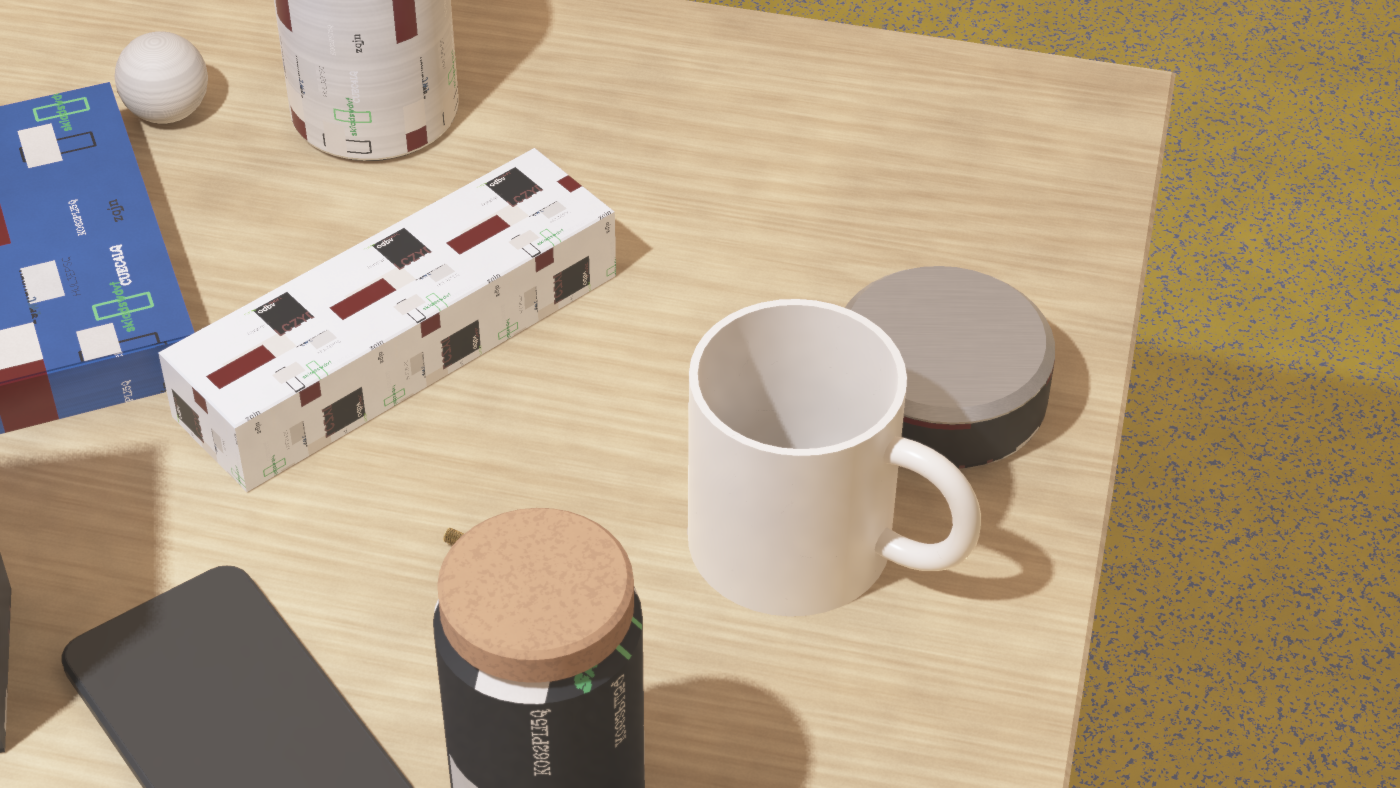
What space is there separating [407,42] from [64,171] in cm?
15.2

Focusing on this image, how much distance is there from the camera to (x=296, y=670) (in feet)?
2.865

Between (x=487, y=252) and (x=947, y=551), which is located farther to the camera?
(x=487, y=252)

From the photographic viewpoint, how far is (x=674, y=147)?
1.081m

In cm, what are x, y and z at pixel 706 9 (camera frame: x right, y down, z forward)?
(0.3, -17.8, 114.9)

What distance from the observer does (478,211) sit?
996 millimetres

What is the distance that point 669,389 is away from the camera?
98.1 cm

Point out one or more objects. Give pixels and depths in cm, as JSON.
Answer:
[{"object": "ball", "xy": [161, 77], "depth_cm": 106.1}, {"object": "box", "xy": [388, 317], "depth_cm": 95.4}]

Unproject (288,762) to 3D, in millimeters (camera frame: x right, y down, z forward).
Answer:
(-141, 126, 846)

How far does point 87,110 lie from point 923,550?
1.373ft

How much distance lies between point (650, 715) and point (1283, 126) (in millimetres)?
1305

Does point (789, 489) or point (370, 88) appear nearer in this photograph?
point (789, 489)

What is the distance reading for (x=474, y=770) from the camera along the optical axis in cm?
77.8

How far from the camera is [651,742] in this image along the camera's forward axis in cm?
86.3

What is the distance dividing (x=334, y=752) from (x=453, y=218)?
0.796ft

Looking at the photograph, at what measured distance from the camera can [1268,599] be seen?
1.688m

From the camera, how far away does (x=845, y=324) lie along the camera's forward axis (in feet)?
2.919

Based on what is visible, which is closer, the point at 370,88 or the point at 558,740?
the point at 558,740
